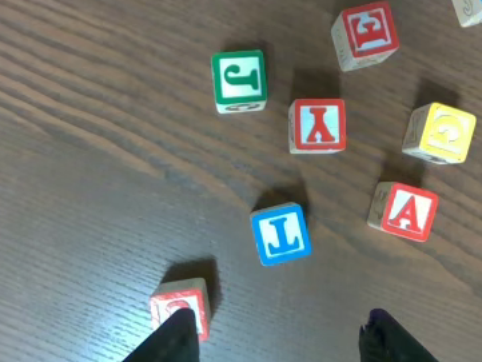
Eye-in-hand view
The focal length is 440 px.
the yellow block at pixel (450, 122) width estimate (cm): 3.0
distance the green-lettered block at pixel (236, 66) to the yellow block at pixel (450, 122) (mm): 132
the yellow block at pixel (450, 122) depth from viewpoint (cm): 26.1
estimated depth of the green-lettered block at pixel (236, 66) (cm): 25.0
